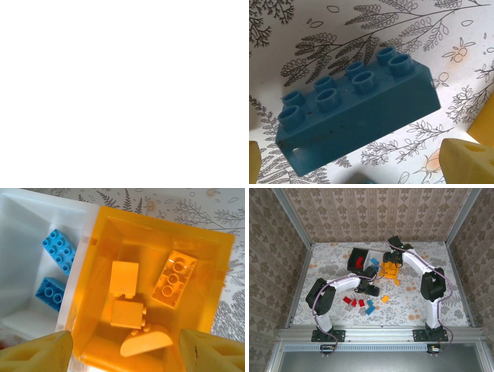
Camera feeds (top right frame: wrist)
### Is the blue eight-stud plastic brick at 358,109 positioned less than 6 cm from the arm's fingertips? Yes or no?
yes

